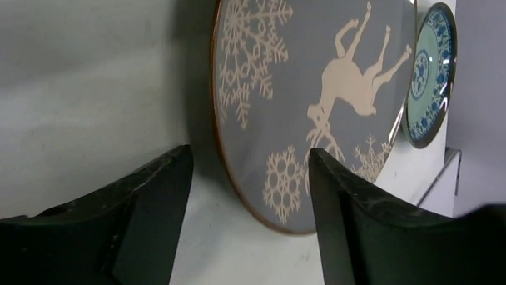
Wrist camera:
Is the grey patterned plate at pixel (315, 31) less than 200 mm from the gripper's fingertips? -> Yes.
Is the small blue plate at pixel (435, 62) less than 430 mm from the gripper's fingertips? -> Yes.
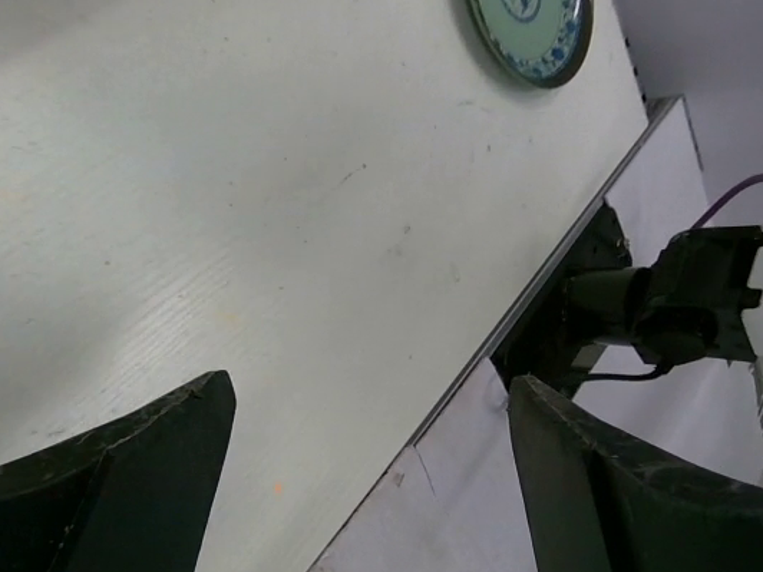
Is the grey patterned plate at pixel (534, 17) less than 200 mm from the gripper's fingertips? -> No.
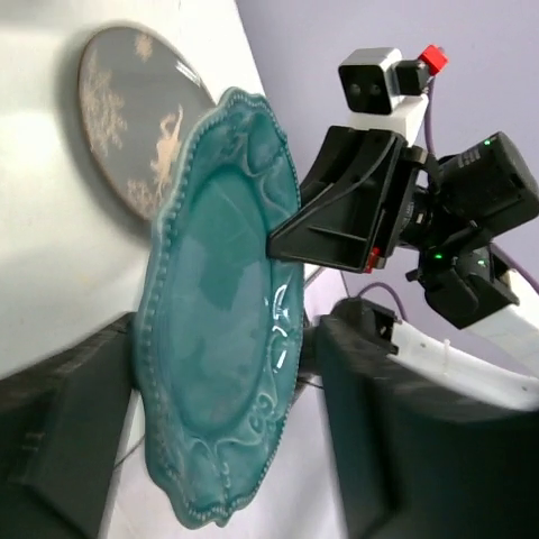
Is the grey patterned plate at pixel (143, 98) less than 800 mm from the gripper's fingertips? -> Yes.
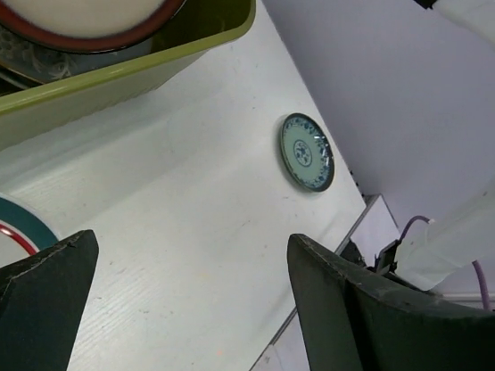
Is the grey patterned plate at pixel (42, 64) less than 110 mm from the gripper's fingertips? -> No.
